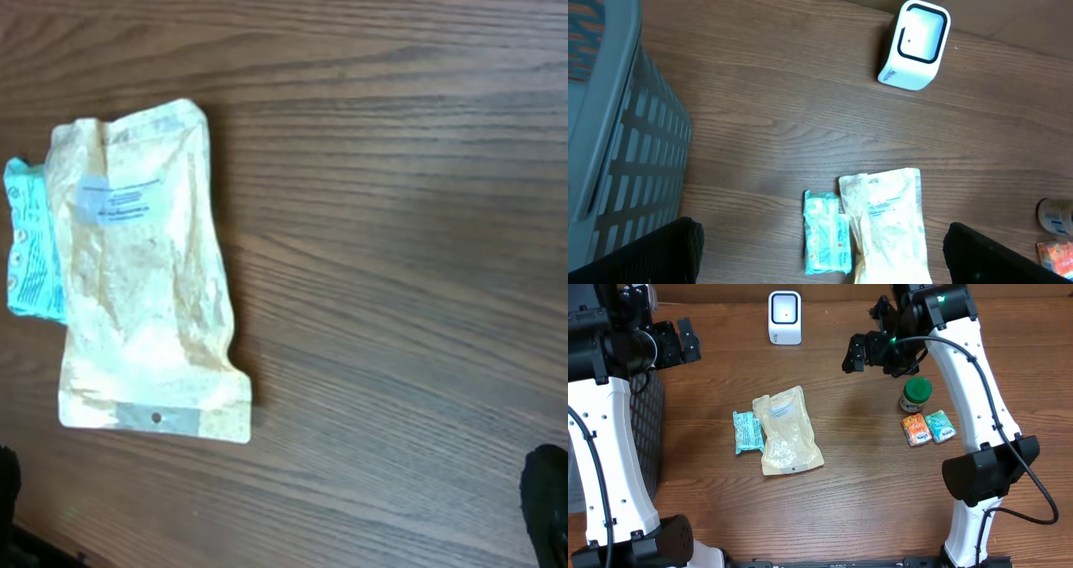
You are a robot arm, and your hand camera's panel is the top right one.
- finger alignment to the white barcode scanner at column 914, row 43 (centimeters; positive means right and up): (+15, +3)
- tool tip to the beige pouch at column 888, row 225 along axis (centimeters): 24
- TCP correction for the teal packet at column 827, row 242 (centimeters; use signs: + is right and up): (+1, -24)
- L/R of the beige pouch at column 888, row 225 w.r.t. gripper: right
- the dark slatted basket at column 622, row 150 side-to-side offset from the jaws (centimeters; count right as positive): -14
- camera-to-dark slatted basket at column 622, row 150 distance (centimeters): 18
